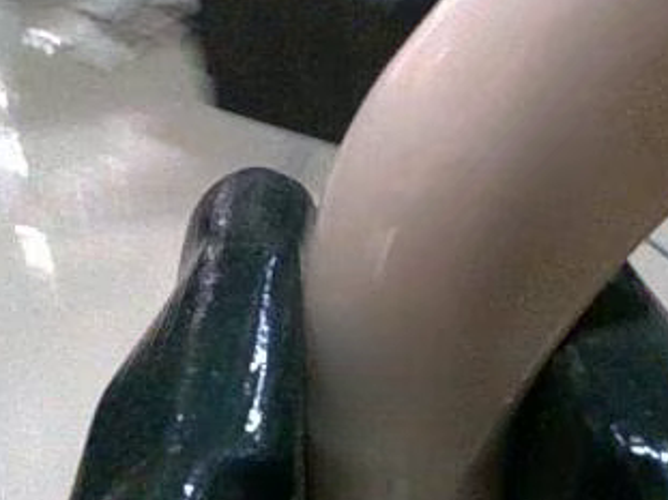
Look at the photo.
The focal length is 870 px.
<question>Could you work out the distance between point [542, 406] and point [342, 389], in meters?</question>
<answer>approximately 0.016 m</answer>
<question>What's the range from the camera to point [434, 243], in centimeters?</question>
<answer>approximately 6.3 cm</answer>
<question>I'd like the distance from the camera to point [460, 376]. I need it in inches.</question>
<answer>approximately 2.7 in</answer>
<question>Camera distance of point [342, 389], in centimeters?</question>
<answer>approximately 7.2 cm</answer>
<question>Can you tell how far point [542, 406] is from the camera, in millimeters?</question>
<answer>approximately 67 mm</answer>
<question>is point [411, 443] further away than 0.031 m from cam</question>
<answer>yep</answer>
